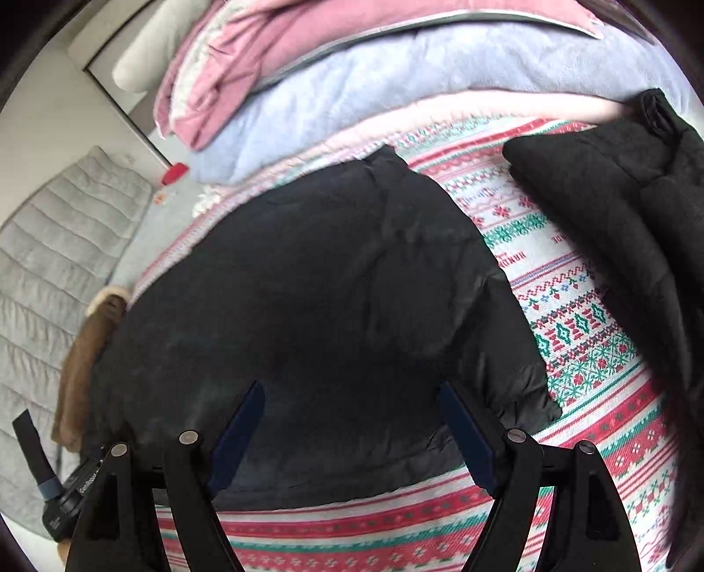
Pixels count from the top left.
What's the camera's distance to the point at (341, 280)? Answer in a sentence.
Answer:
It's roughly 0.210 m from the lens.
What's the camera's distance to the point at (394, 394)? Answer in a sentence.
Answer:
It's roughly 0.155 m from the lens.
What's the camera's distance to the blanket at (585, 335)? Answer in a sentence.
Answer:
It's roughly 0.134 m from the lens.
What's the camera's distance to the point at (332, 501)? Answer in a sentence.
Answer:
It's roughly 0.146 m from the lens.
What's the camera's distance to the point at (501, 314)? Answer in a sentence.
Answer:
It's roughly 0.145 m from the lens.
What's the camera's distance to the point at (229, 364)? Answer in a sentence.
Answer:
It's roughly 0.210 m from the lens.
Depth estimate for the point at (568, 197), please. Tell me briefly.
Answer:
Estimated at 0.129 m.
